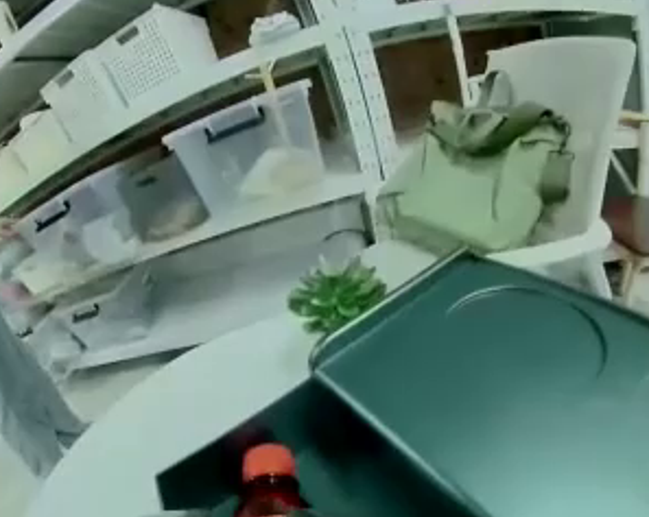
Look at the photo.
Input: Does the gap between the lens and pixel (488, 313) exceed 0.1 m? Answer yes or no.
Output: Yes
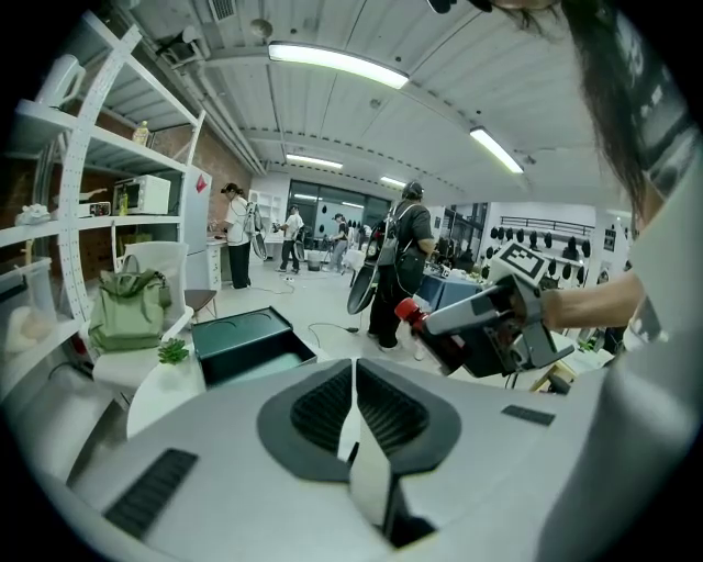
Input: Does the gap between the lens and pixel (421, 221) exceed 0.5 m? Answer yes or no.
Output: Yes
